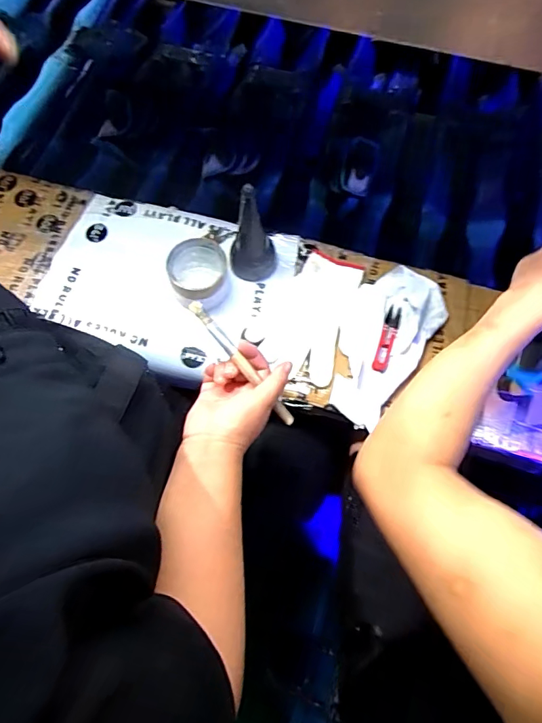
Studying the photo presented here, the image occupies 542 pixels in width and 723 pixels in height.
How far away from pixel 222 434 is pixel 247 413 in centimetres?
3.1

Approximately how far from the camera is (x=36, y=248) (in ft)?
2.267

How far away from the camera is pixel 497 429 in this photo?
2.008 feet

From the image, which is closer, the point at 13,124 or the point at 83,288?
the point at 83,288

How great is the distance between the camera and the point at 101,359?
0.434m

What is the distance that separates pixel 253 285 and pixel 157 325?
15.0 cm

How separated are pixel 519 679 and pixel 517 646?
0.019 m

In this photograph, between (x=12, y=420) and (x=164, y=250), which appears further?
(x=164, y=250)

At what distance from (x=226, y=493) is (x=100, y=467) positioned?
0.147 meters

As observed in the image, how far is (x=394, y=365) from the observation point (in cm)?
62.8

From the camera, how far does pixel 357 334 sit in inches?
25.27

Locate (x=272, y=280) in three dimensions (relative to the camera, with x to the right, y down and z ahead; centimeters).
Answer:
(0.2, -11.8, 67.5)

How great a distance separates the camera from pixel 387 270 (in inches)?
26.99

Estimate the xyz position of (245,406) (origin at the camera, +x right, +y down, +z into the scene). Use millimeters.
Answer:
(-25, 43, 444)

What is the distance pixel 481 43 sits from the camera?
1.236 feet

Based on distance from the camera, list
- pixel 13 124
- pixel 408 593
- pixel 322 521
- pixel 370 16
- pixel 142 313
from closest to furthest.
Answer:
pixel 370 16, pixel 408 593, pixel 142 313, pixel 13 124, pixel 322 521

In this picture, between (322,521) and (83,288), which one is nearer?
(83,288)

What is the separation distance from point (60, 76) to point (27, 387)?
2.962 feet

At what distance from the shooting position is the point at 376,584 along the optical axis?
1.993ft

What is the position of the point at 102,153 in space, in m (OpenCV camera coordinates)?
(-0.303, -0.374, 0.830)

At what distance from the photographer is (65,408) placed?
30.6 centimetres

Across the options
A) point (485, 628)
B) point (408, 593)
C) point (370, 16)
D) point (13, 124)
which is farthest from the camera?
point (13, 124)

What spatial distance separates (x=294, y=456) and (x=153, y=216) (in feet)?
1.385
